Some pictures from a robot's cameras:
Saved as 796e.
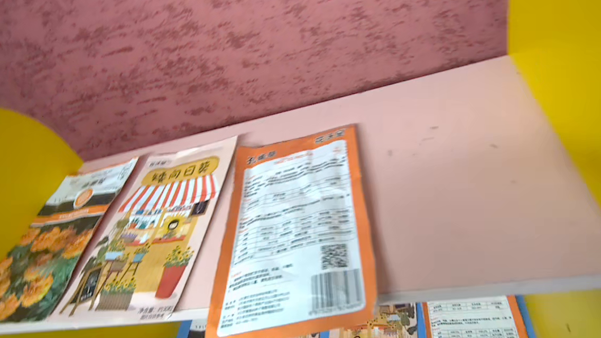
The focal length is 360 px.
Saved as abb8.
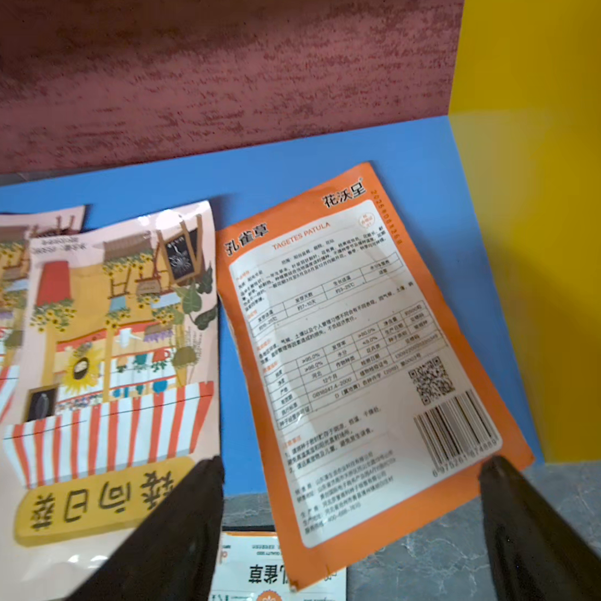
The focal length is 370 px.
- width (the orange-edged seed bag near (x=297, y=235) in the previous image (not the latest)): 0.108 m
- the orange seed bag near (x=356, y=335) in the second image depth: 0.187 m
